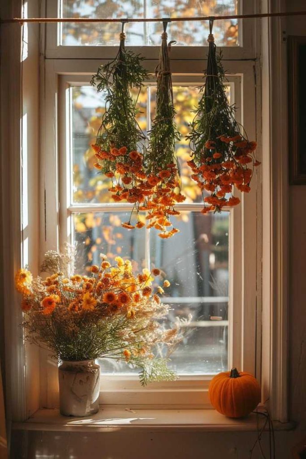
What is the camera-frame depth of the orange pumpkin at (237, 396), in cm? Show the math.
Edges: (208, 393), (260, 393)
Physical size across the view ≈ 20.8 cm
Size in pixels = 260 − 208 = 52 px
Focal length ≈ 440 px
Depth = focal length × physical size / size in pixels = 440 × 20.8 / 52 = 176.0 cm
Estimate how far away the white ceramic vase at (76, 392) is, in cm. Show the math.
Edges: (79, 361), (79, 417)
Physical size across the view ≈ 22.9 cm
Size in pixels = 417 − 361 = 56 px
Depth = focal length × physical size / size in pixels = 440 × 22.9 / 56 = 179.9 cm
